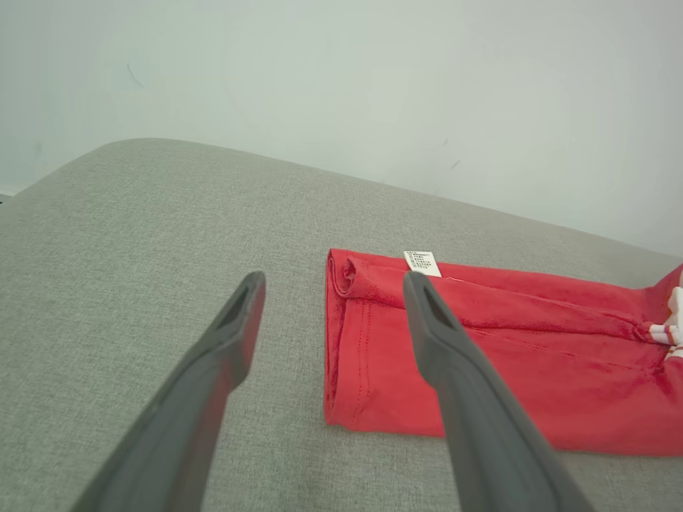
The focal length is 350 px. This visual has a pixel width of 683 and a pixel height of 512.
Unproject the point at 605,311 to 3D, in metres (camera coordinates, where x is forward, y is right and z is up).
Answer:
(0.287, 0.215, -0.045)

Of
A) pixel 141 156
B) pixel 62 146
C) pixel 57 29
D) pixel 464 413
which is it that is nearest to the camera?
pixel 464 413

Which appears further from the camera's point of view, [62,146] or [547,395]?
[62,146]

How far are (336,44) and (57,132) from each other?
0.517 metres

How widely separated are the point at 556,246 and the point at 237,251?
14.25 inches

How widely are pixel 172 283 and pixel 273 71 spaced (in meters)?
0.439

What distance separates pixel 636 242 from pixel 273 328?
817 mm

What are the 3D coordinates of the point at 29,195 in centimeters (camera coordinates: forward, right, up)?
(28.9, -27.8, 5.4)

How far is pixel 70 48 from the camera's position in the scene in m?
0.510

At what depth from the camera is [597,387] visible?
230 millimetres

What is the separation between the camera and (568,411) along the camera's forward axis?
0.214 metres

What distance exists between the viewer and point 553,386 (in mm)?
225

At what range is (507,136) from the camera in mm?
599

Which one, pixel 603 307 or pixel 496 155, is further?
pixel 496 155

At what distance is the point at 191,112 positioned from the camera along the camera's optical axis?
0.570 m

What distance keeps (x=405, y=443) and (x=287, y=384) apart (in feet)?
0.229

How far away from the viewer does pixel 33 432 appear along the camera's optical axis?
0.495ft

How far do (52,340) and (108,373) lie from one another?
41mm

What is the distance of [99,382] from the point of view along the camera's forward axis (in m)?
0.173

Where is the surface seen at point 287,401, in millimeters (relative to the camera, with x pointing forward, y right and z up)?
(188, -30, -78)

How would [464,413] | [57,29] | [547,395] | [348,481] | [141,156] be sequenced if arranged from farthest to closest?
[57,29]
[141,156]
[547,395]
[348,481]
[464,413]

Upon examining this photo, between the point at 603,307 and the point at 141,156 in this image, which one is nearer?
the point at 603,307

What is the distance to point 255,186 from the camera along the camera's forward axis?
0.356m
